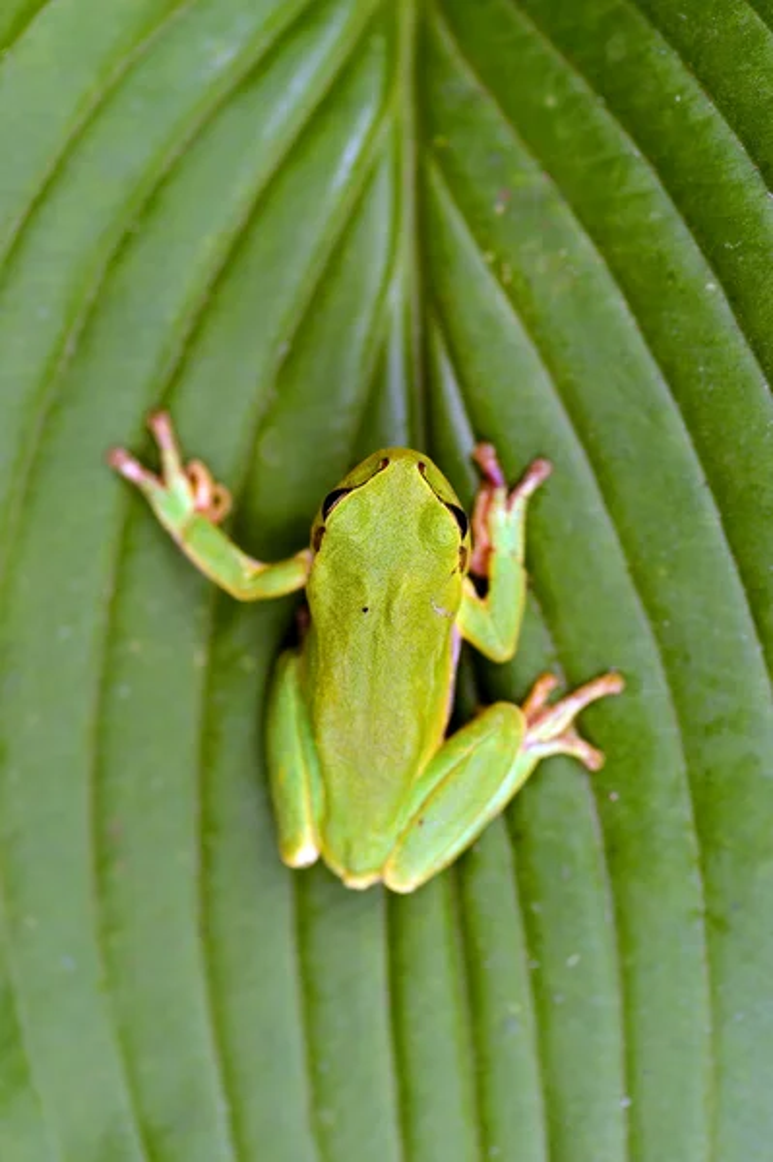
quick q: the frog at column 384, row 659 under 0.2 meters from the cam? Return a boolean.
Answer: true
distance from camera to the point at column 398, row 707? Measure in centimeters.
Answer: 13.4 centimeters
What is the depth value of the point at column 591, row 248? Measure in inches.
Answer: 5.1 inches
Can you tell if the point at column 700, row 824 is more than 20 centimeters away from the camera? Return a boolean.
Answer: false
